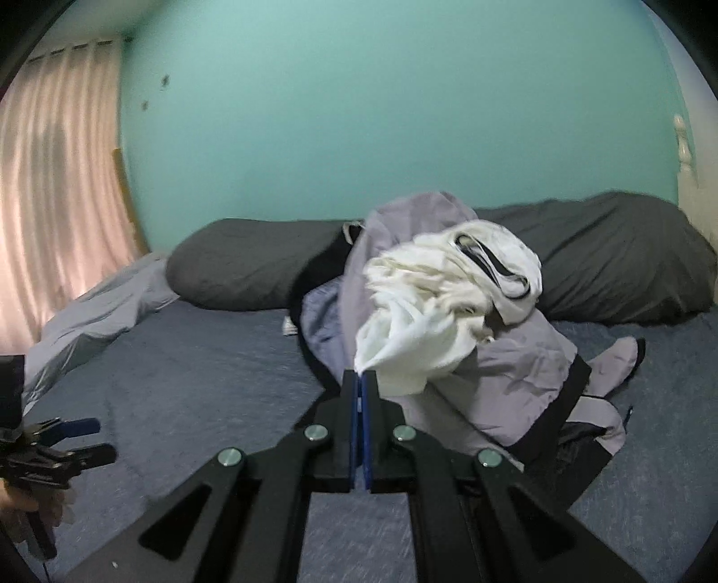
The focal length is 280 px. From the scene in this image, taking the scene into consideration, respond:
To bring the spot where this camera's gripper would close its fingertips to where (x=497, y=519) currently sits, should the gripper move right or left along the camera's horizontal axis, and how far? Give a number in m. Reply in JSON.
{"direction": "right", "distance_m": 0.028}

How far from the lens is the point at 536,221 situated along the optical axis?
20.68 inches

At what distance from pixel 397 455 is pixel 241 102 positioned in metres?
1.264

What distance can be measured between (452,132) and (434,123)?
62 millimetres

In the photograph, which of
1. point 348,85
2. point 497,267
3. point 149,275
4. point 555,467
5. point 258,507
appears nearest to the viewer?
point 258,507

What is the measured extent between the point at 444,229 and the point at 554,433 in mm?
387

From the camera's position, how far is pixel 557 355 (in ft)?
0.945

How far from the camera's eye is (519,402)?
0.271m

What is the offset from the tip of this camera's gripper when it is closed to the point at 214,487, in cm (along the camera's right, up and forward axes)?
(-3.4, -0.5, -8.1)

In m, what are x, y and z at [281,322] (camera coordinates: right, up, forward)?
(-0.193, -0.037, 0.691)

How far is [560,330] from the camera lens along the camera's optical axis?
17.86 inches

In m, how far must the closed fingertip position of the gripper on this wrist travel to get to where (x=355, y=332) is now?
0.257

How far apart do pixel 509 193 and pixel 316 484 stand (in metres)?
0.850

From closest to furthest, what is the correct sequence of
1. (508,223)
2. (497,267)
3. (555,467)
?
(555,467) < (497,267) < (508,223)

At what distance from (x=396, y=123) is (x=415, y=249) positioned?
0.599 metres

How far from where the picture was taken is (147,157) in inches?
45.87

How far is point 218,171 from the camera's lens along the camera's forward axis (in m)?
1.017

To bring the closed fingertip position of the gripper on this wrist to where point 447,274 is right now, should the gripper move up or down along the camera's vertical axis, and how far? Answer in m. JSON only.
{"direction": "up", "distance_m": 0.077}

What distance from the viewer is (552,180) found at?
59.2 cm

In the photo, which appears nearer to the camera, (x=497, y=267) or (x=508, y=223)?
(x=497, y=267)

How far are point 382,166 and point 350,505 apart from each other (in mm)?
857

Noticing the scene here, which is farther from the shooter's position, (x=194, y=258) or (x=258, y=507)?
(x=194, y=258)

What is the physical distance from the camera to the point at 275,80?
0.747m

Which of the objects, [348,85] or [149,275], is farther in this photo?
[149,275]

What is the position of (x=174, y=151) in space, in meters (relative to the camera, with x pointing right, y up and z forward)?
(-0.973, 0.838, 1.063)

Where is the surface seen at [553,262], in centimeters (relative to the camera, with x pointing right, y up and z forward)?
(39.4, 9.1, 44.7)

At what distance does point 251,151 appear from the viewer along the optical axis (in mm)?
918
